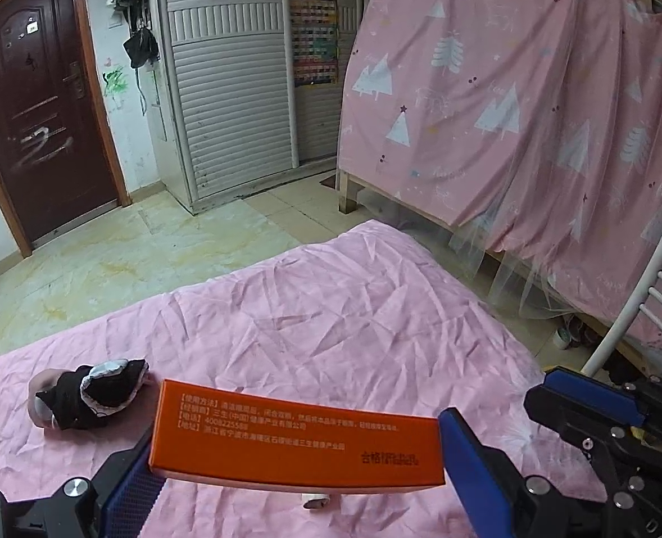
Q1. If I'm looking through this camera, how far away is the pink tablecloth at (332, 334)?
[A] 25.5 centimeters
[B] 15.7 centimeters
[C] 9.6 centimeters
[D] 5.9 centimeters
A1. [A]

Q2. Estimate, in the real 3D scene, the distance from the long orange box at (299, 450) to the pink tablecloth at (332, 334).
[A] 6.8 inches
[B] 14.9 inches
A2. [A]

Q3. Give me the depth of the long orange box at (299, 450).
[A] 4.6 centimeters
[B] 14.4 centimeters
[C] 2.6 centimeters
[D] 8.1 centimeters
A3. [D]

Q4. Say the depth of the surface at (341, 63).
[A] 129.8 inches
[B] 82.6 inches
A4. [B]

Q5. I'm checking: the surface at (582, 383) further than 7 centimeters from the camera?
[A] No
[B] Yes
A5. [B]

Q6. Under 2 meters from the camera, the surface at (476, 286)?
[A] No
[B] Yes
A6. [B]

